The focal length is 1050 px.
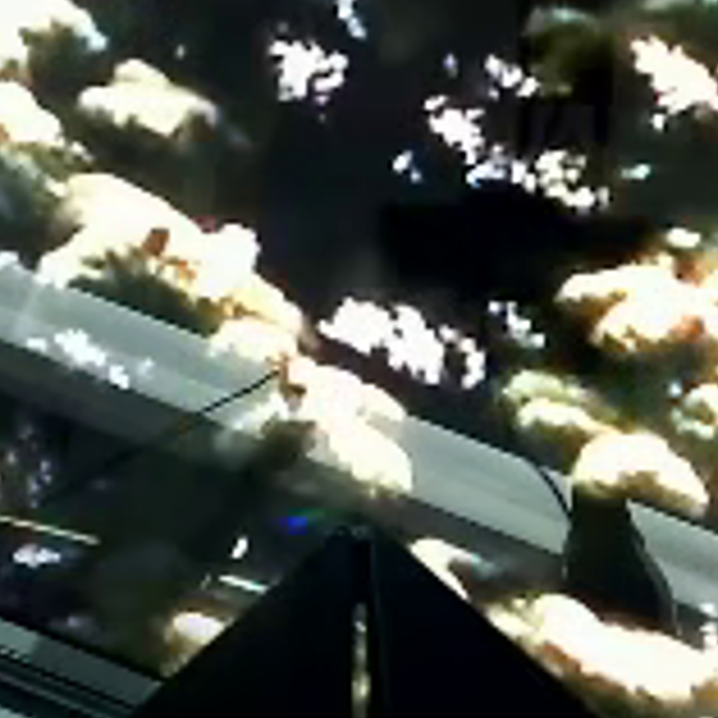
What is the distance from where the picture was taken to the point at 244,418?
32.8 cm

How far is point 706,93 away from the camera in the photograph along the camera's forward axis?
282mm

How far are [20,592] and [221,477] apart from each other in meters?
0.087

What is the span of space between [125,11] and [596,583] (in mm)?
219

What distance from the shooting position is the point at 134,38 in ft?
0.979

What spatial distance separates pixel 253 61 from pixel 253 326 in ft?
0.251

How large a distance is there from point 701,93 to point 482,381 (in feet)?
0.321

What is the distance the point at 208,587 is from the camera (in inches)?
13.63

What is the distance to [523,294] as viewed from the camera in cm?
30.4

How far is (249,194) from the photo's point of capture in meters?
0.307

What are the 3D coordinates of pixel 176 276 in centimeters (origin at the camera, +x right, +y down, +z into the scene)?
(-5.5, -2.5, 31.8)

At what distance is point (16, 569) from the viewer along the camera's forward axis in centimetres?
35.4

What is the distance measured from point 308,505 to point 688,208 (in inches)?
5.66

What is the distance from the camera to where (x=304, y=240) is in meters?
0.309

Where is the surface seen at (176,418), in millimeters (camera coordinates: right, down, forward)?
(-58, 19, 332)

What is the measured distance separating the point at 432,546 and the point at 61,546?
125 mm

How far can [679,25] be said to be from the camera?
0.915 ft

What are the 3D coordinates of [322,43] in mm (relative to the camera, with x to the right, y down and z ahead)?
(-10, -86, 292)
